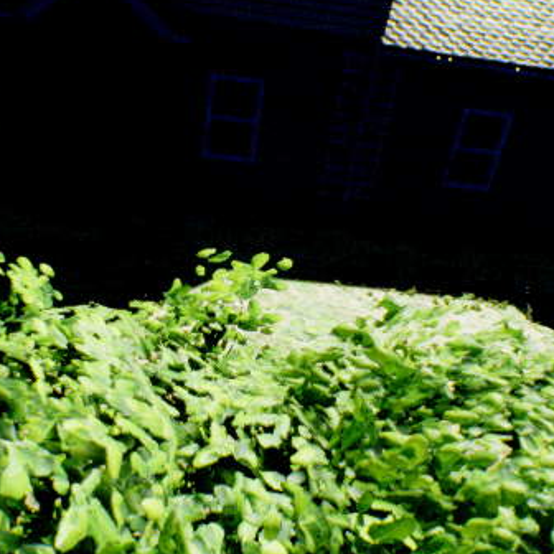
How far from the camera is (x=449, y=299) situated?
857 centimetres

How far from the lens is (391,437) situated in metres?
1.73

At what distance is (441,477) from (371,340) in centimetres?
52

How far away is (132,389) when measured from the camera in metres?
1.64

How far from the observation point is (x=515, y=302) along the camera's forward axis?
903 cm

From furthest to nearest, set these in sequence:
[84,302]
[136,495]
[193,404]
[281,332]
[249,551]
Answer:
[84,302] > [281,332] > [193,404] > [136,495] > [249,551]

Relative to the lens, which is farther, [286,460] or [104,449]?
[286,460]

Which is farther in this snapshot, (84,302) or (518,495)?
(84,302)

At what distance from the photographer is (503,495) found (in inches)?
62.4

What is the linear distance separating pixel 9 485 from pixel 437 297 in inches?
323

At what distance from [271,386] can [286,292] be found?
5.75 metres

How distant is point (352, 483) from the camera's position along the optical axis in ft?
5.47

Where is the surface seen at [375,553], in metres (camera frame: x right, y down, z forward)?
(0.28, 0.81, 1.60)

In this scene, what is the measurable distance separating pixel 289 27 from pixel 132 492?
9.56m

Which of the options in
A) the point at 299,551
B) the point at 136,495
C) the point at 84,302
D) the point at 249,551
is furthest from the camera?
the point at 84,302

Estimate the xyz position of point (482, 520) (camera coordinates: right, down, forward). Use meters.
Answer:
(0.47, 0.56, 1.27)

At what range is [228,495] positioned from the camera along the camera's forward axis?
1370 millimetres

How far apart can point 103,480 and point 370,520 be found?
78 cm

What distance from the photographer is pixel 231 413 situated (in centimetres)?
180

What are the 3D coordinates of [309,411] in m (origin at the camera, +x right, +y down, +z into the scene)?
(0.12, 0.52, 2.08)

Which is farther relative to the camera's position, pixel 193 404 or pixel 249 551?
pixel 193 404

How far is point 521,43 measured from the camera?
1042 centimetres

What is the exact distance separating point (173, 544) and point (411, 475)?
2.06 feet
